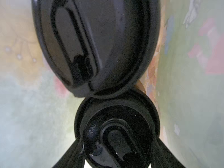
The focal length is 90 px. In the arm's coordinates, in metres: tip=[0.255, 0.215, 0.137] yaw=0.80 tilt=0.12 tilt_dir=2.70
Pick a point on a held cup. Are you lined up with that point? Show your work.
Held cup: at (117, 116)
Where the gripper would land: (116, 136)
Gap right in the picture: about 0.002 m
Gap up in the picture: about 0.028 m
Picture right, in the arm's axes = (cos(yaw), sin(yaw)) = (cos(0.80), sin(0.80)) = (0.697, 0.717)
Picture up, in the arm's axes = (-sin(yaw), cos(yaw)) = (-0.717, 0.697)
Move = gap right * picture right + gap up * picture up = 0.002 * (0.697, 0.717) + 0.028 * (-0.717, 0.697) = (-0.019, 0.021) m
New position = tip + move = (0.255, 0.215) + (-0.019, 0.021) = (0.236, 0.236) m
Length of the move = sqrt((-0.019)^2 + 0.021^2) = 0.028 m
Lined up (within 0.02 m)? 0.028 >= 0.02, so no
